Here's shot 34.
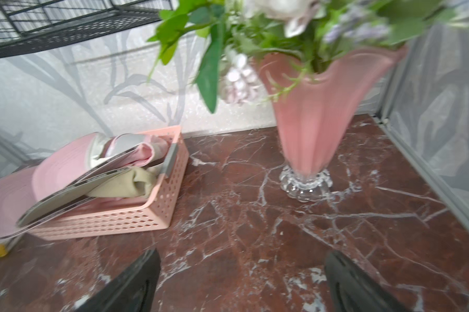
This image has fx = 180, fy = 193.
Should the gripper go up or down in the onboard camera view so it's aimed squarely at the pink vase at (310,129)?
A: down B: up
B
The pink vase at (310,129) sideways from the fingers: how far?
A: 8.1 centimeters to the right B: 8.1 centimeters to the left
A
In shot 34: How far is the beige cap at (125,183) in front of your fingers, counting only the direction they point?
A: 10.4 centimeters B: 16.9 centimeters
B
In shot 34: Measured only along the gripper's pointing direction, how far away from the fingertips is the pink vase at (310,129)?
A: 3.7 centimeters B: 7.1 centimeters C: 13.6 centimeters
C
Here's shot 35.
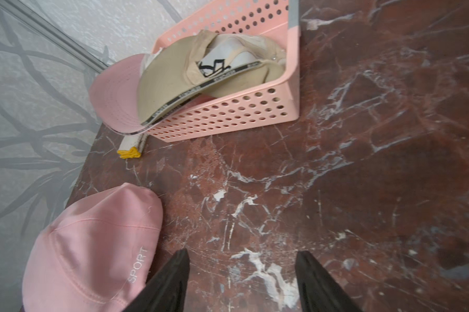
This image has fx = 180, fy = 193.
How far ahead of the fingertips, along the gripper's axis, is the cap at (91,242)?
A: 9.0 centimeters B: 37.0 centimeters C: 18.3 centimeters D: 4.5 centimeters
A
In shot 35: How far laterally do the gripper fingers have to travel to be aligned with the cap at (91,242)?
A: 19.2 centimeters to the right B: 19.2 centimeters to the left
B
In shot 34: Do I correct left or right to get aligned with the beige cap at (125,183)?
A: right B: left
B
